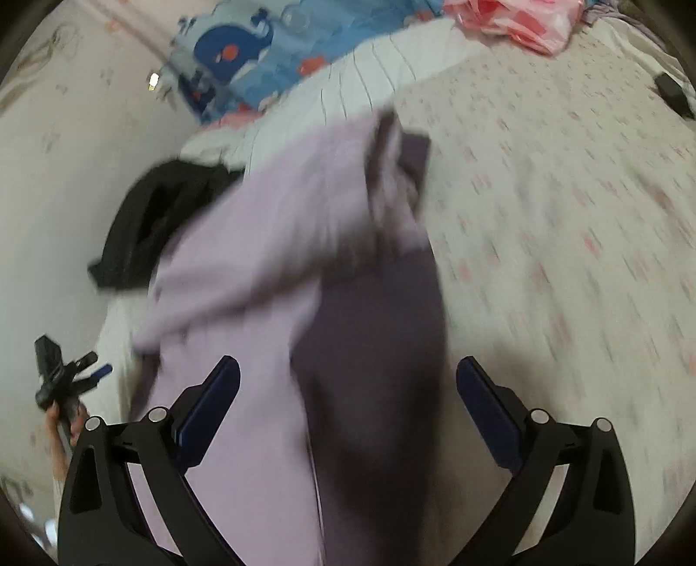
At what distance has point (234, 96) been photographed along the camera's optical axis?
0.764m

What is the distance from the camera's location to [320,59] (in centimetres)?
63.5

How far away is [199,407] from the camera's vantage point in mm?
72

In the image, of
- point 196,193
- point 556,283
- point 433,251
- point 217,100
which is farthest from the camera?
point 217,100

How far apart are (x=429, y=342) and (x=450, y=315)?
0.087 feet

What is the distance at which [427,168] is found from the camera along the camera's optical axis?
0.273m

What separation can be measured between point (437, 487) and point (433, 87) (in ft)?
1.802

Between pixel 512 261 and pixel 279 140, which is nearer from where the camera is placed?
pixel 512 261

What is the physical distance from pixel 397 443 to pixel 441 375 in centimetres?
5.6

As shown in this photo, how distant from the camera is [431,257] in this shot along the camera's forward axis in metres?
0.214

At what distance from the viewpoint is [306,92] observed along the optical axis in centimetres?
63.9

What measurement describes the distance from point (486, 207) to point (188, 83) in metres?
1.152

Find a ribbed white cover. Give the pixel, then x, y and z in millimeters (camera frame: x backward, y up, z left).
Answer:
(370,78), at (-479, 471, -54)

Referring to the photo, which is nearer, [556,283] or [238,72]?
[556,283]

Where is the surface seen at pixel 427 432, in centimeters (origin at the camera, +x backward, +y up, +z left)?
(-15.2, -9.9, -5.4)

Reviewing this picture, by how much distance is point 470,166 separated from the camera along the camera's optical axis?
0.242 m

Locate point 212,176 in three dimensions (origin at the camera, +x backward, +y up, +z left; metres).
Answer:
(-0.639, 0.300, 0.377)

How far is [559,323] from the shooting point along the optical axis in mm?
137
